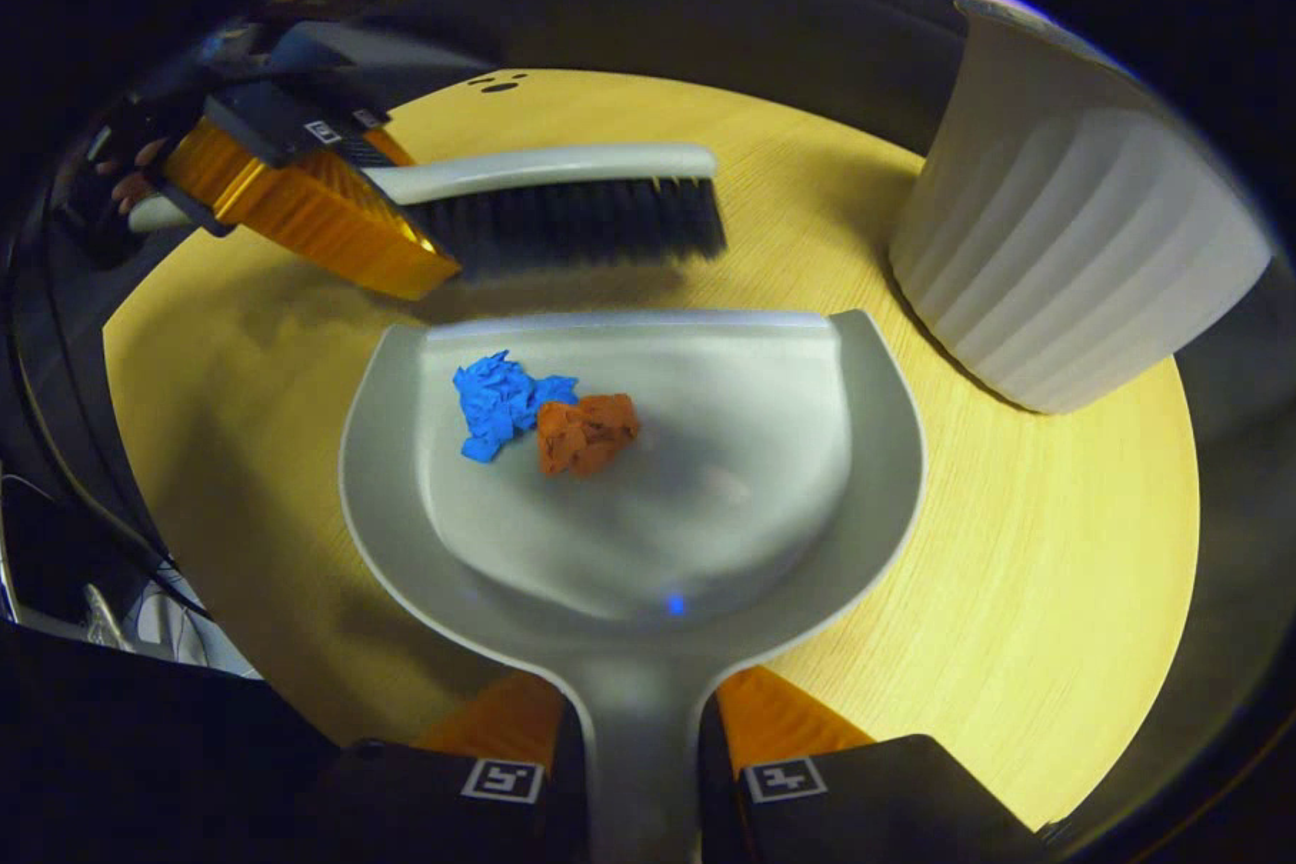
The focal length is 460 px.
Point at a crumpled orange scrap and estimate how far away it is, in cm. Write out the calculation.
Pixel: (585, 433)
Opposite edges: (537, 441), (637, 431)
Span in pixels = sqrt((637 - 537)^2 + (441 - 431)^2) = 100 px
Actual span ≈ 3.8 cm
Depth = focal length * actual span / span in pixels = 460 * 3.8 / 100 = 17.5 cm
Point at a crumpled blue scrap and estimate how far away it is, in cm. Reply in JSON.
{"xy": [496, 402], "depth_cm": 17.5}
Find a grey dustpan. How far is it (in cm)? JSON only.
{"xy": [639, 553], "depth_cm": 15.7}
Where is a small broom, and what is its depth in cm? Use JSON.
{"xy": [566, 203], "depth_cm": 14.0}
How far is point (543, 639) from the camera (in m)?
0.13
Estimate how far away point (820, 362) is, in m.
0.17
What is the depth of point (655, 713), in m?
0.10
